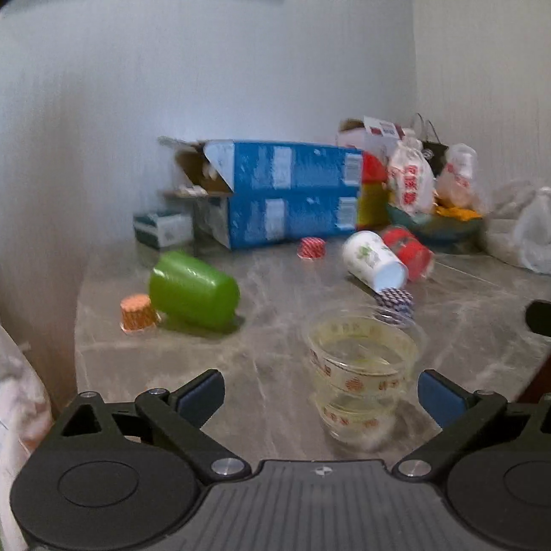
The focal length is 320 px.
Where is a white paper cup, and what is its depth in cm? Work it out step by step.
Pixel: (371, 261)
Endpoints: (357, 278), (389, 249)
Apparent size = √((389 − 357)² + (278 − 249)²) = 43 px
Real size ≈ 5.6 cm
Distance from the camera = focal length × real size / apparent size = 320 × 5.6 / 43 = 41.7 cm
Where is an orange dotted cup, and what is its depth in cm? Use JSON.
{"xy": [137, 313], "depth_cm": 29.4}
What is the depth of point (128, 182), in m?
0.591
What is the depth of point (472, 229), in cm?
62.7
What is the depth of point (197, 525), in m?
0.041
